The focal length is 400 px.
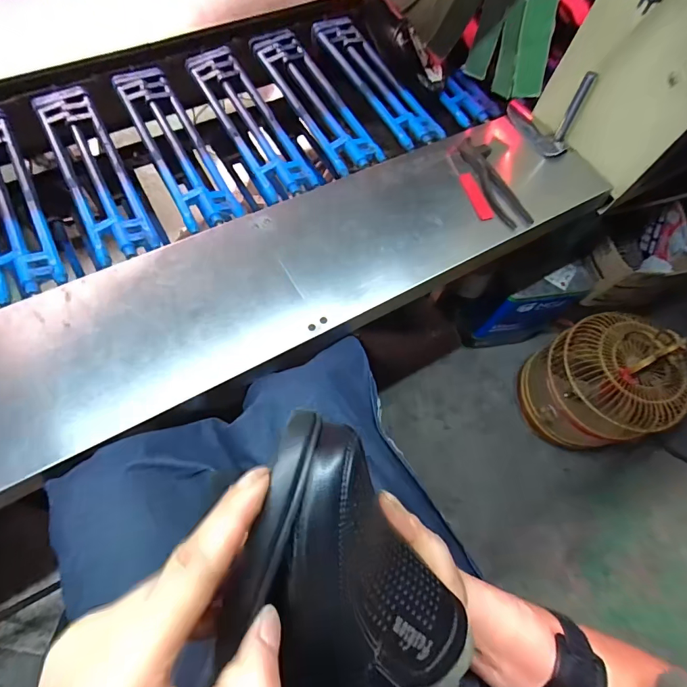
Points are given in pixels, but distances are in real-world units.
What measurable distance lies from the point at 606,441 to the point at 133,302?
122.6cm

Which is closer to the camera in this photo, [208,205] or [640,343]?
[208,205]

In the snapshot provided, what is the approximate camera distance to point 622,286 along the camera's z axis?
1190 millimetres

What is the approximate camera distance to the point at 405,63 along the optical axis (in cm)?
84.4

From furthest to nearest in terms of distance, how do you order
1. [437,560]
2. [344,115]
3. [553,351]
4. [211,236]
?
[553,351], [344,115], [211,236], [437,560]

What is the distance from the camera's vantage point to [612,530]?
1.235 m

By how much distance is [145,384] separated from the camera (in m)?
0.509

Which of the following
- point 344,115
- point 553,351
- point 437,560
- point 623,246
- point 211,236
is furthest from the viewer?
point 623,246

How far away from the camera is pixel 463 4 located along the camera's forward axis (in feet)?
2.449

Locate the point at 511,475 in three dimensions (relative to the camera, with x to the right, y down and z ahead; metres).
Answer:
(0.527, 0.415, 1.254)

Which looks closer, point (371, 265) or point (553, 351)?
point (371, 265)

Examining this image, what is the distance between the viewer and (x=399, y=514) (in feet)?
0.871

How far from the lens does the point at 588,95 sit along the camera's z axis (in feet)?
2.214

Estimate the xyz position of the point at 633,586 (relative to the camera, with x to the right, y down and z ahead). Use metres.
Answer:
(0.878, 0.737, 1.211)

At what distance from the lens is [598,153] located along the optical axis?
717 millimetres

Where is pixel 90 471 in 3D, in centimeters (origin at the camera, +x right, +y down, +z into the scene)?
(-25.9, 13.1, 40.8)

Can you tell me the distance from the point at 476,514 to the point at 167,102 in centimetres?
134.4

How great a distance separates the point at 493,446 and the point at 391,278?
2.981 feet

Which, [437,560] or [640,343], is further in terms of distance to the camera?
[640,343]

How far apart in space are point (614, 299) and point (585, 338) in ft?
0.756

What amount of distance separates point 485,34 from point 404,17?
0.169 meters

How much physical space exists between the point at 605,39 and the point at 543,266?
567 mm

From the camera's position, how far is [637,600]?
120.3 cm
